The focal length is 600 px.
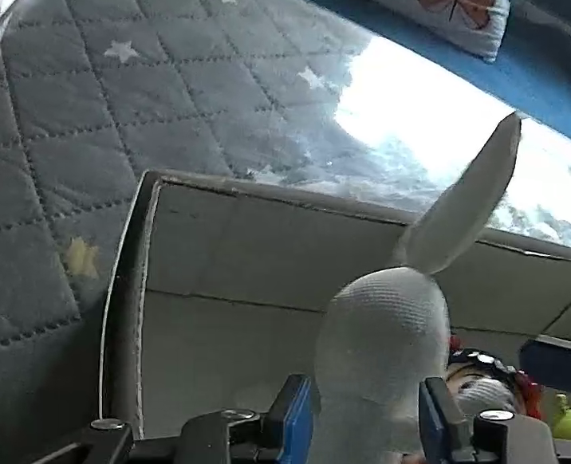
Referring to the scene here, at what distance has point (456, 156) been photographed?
1.394 feet

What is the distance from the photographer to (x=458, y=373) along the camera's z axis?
0.746 feet

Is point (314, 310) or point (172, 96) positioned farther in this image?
point (172, 96)

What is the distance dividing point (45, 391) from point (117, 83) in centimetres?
19.8

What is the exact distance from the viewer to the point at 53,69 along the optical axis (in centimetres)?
33.0

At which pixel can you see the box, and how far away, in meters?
(235, 261), 0.248 meters

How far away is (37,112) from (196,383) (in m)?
0.177

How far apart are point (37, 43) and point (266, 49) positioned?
6.57 inches

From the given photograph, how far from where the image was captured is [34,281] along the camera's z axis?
0.794 feet

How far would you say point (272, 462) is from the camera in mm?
100

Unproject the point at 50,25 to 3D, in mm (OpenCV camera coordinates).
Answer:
(-159, -135, 356)

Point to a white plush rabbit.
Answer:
(380, 373)

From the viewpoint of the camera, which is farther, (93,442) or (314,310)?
(314,310)

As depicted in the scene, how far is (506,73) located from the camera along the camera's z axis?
1.376 metres

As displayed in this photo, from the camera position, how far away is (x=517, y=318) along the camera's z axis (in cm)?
31.3

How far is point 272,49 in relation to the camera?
42.7cm

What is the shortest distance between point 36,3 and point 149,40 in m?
0.089

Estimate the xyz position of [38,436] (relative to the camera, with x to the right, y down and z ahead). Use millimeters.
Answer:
(-95, 75, 201)

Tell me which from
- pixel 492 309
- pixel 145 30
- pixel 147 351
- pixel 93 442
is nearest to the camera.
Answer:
pixel 93 442
